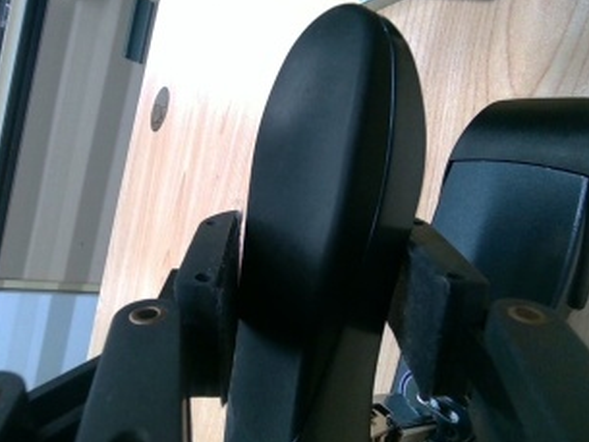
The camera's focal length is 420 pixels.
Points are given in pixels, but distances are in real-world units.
Calculate the distance from pixel 313,45 to pixel 31,122. Reply in plain English.
About 145 cm.
Which is the more faraway one, pixel 528,377 or pixel 43,153? Reply in plain English.
Pixel 43,153 is further.
How far back from the lens is pixel 78,24? Reply in plain English.
127 cm or so.
Which of pixel 313,45 and pixel 43,255 is at the greater distance from the camera? Reply in plain English.
I'd go with pixel 43,255.
For this image, is pixel 448,120 less than 40 cm away from the camera?
yep
Find the depth of pixel 31,122. Reply in plain English.
Maybe 124 cm.
how far apart pixel 43,255 and pixel 528,377
Reply in plain English.
151 cm or so.
